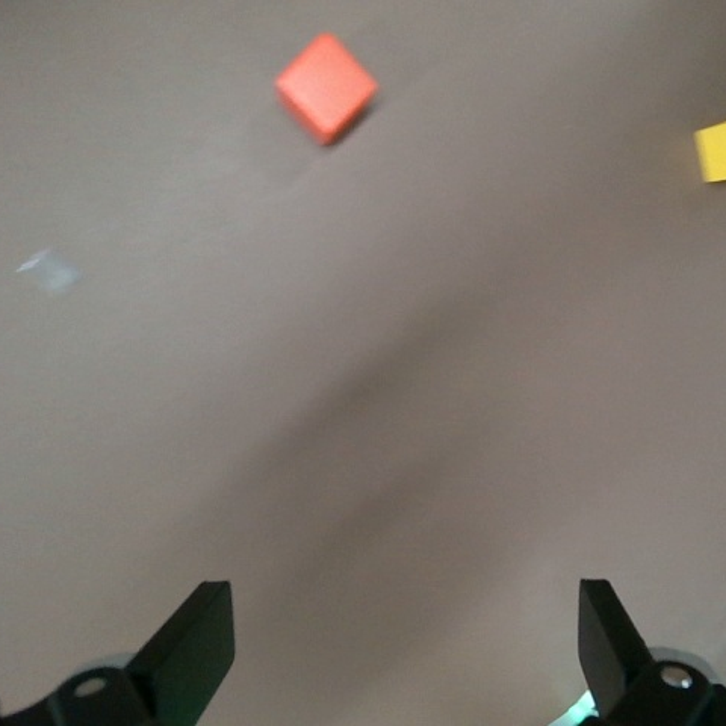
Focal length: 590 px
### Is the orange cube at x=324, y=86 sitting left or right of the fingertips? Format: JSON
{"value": "left"}

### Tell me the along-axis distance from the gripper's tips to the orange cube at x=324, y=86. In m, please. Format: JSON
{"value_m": 0.274}

